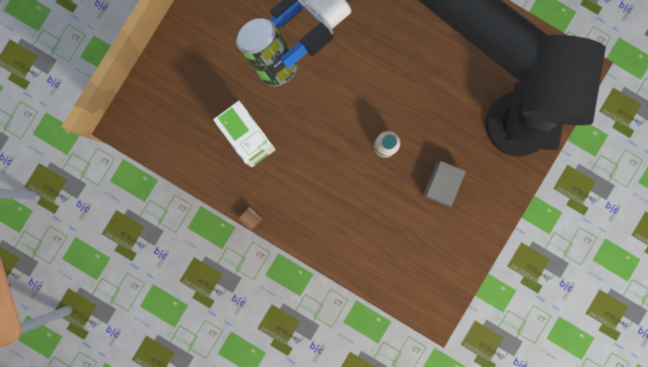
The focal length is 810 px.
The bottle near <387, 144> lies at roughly 1.7 metres from the camera.
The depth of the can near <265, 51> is 1.4 metres.
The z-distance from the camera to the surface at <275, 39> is 1.4 metres.
